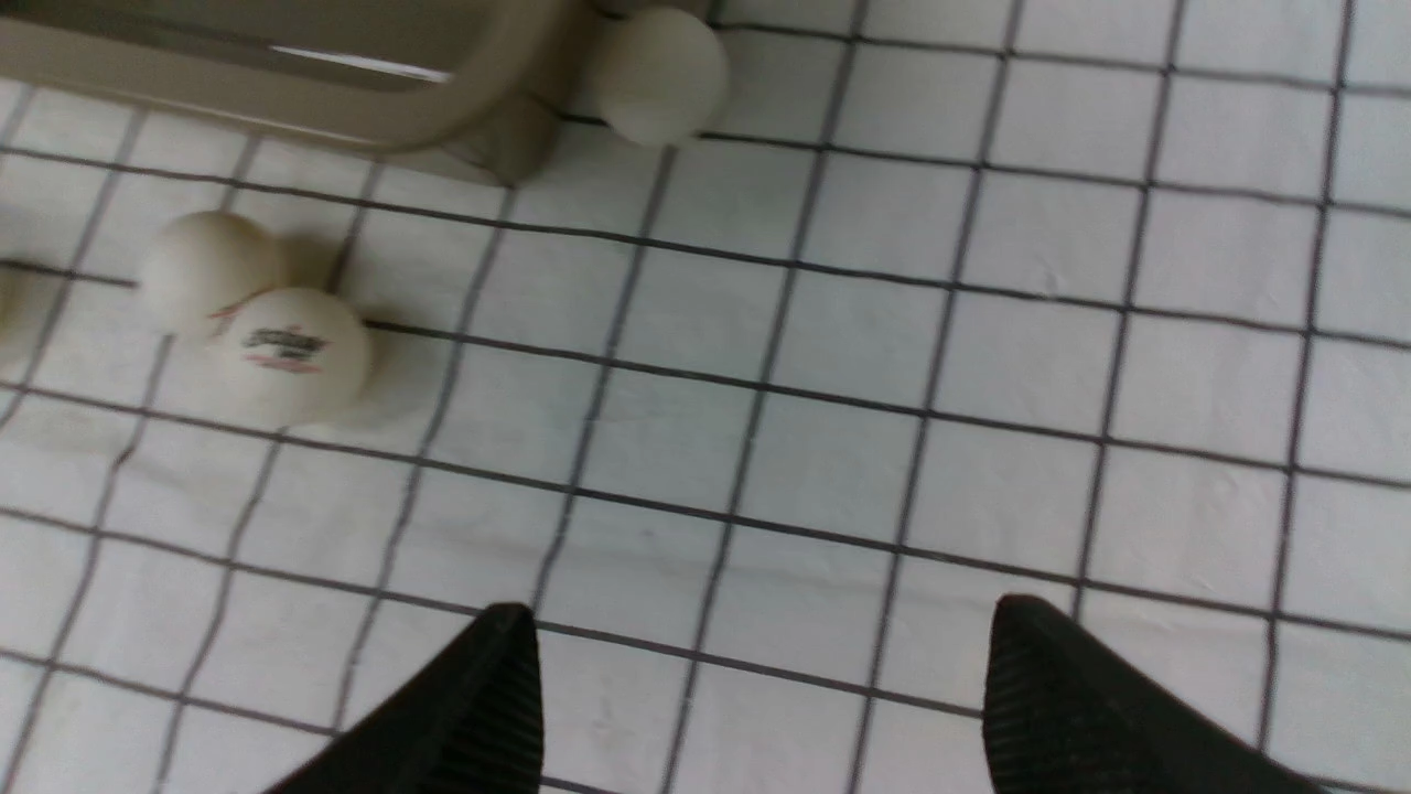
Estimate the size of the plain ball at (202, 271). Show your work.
True span ~ 4.3 cm
Edges: (148, 310), (262, 229)
Span in pixels = sqrt((262 - 148)**2 + (310 - 229)**2) = 140 px
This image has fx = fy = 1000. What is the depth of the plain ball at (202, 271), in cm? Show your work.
Depth = focal length * true span / span in pixels = 1000 * 4.3 / 140 = 30.7 cm
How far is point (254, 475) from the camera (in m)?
0.32
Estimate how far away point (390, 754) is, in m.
0.08
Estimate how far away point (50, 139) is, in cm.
36.5
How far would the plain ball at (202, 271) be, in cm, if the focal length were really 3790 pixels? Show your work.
Depth = focal length * true span / span in pixels = 3790 * 4.3 / 140 = 116.4 cm
